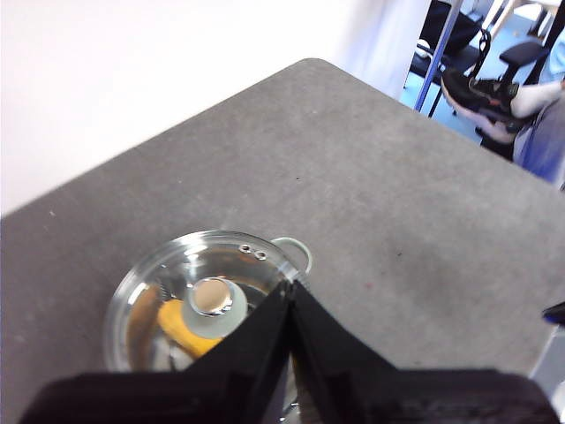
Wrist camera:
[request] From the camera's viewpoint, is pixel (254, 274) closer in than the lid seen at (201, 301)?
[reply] nope
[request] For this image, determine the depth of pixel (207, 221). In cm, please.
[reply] 72.1 cm
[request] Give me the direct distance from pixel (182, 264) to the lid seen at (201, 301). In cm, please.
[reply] 12.7 cm
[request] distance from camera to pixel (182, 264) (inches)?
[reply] 20.8 in
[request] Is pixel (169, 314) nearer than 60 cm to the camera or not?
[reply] yep
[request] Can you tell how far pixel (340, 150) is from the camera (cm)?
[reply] 86.8 cm
